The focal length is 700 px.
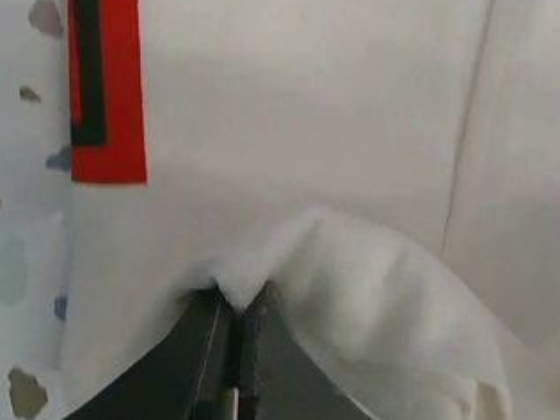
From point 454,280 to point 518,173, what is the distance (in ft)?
0.231

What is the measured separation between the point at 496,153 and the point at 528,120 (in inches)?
0.72

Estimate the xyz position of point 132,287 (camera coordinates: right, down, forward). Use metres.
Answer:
(-0.046, 0.024, 0.219)

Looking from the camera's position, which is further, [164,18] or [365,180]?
[365,180]

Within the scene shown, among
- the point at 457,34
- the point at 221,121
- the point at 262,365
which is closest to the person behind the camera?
the point at 262,365

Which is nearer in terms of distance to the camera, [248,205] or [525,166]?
[248,205]

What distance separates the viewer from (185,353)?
4.00 inches

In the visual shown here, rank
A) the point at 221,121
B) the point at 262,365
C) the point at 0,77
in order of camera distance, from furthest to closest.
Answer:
the point at 221,121, the point at 0,77, the point at 262,365

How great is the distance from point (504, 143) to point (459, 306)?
80mm

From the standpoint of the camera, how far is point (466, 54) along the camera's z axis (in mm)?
243

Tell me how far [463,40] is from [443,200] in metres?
0.058

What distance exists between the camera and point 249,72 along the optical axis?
214mm

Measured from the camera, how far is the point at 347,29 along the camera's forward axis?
8.77 inches

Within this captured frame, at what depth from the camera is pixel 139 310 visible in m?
0.222

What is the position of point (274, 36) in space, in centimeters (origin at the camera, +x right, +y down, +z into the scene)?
(-0.2, -5.4, 21.4)

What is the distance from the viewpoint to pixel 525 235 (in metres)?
0.275

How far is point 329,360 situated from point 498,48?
13.3 centimetres

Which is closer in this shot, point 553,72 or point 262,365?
point 262,365

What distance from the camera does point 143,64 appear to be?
0.200 metres

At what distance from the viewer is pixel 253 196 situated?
0.227 meters

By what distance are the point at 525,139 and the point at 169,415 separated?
21.7 centimetres

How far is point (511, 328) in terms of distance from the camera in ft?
0.919

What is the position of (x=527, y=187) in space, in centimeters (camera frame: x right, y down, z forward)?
(9.6, -0.9, 26.8)
